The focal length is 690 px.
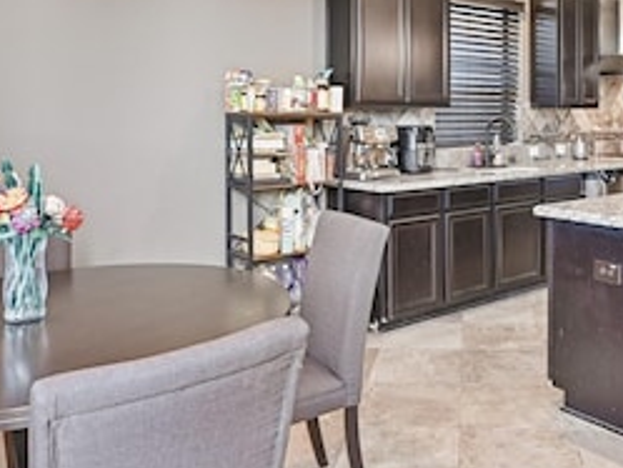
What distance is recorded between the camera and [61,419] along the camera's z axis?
1.15m

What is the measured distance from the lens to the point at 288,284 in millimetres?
4264

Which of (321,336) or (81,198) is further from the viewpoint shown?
(81,198)

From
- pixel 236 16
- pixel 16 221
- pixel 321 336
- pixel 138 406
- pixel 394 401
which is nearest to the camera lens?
pixel 138 406

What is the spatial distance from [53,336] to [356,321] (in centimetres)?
91

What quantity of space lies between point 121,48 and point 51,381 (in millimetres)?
2889

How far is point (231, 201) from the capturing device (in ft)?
13.7

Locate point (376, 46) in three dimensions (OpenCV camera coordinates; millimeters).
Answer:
(429, -1204, 4277)

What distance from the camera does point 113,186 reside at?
378cm

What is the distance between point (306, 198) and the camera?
4.23m

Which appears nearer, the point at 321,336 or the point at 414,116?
the point at 321,336

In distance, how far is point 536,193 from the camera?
4800mm

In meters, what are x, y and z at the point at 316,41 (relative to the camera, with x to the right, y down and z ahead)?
(0.05, -1.24, 4.33)

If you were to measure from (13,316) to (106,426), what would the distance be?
38.3 inches

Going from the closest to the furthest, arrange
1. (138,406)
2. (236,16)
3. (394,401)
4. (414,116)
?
(138,406) < (394,401) < (236,16) < (414,116)

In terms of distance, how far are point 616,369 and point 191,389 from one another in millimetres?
2159

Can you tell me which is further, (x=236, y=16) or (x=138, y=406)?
(x=236, y=16)

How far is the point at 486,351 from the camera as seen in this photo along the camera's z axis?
3859 millimetres

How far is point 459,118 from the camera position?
518cm

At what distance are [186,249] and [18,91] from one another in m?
1.18

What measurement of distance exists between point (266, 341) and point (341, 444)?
1.85 m

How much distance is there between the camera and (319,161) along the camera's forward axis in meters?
4.10

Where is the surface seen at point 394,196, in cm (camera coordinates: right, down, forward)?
(52, -24, 411)
